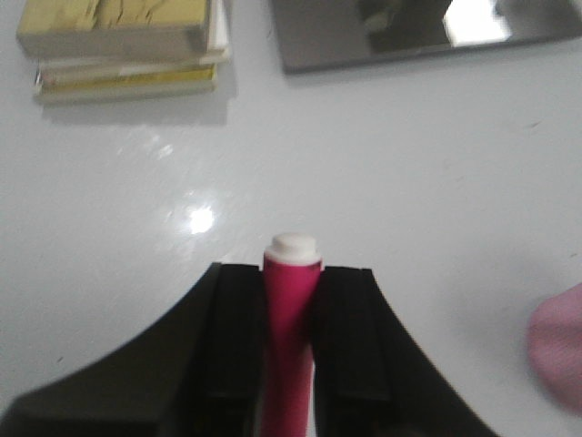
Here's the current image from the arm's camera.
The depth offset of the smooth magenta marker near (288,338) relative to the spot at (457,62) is -32 cm.
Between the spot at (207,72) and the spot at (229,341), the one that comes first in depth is the spot at (229,341).
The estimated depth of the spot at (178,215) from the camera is 35 cm.
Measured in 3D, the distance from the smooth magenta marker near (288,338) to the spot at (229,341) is 3 cm.
